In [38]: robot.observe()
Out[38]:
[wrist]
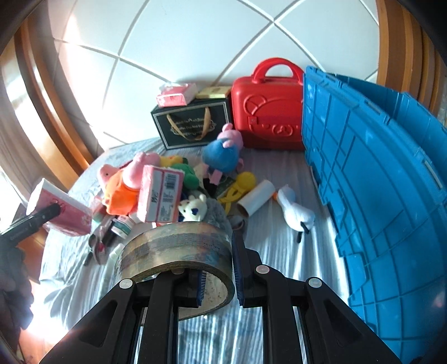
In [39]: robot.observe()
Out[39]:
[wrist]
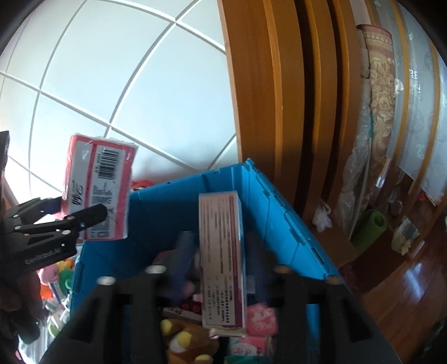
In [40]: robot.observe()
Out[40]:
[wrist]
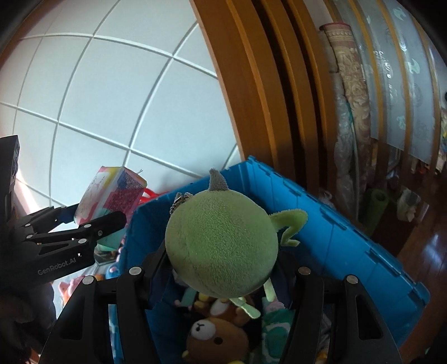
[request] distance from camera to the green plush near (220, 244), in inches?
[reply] 3.0 inches
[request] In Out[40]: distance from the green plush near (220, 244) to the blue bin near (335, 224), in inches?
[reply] 9.6 inches
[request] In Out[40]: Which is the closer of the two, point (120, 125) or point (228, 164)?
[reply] Point (120, 125)
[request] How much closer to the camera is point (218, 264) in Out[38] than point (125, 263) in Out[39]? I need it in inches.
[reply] 11.4 inches
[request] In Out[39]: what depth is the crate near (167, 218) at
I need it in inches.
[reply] 17.3 inches
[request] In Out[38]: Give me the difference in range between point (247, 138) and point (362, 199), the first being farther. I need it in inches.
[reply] 13.8 inches
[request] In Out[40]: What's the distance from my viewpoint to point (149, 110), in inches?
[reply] 23.6 inches
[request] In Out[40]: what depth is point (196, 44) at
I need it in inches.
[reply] 20.0 inches
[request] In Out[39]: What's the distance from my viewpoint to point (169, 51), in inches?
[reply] 15.6 inches
